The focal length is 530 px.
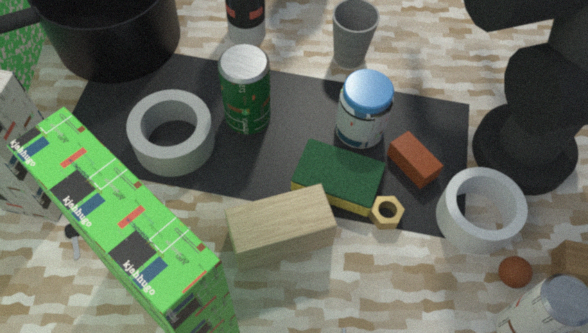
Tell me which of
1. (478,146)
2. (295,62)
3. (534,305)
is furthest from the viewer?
(295,62)

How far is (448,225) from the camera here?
2.213 ft

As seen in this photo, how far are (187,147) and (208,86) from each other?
14.8 cm

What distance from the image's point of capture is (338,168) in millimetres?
707

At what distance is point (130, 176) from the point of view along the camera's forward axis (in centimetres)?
39.9

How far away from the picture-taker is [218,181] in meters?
0.727

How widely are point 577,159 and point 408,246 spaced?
26.4cm

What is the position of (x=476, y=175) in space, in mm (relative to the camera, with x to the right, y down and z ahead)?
(235, 11, 688)

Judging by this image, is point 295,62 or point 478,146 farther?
point 295,62

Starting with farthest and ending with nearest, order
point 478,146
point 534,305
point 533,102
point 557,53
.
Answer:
point 478,146 → point 533,102 → point 557,53 → point 534,305

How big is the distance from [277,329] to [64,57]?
499 millimetres

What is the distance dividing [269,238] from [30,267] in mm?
303

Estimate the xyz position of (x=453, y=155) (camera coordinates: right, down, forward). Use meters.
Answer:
(0.227, -0.015, 0.758)

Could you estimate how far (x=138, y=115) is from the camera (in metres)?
0.720

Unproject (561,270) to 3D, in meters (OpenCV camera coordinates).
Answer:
(0.324, 0.126, 0.648)

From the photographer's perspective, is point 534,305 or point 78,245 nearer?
point 534,305

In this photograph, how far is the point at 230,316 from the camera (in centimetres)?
48.3

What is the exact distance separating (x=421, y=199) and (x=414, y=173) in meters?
0.036

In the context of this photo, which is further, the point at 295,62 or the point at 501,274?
the point at 295,62

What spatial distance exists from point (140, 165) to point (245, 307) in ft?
0.814

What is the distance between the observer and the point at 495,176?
2.256 feet

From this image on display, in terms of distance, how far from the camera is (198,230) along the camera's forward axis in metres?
0.691

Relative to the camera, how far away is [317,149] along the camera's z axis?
72.1cm
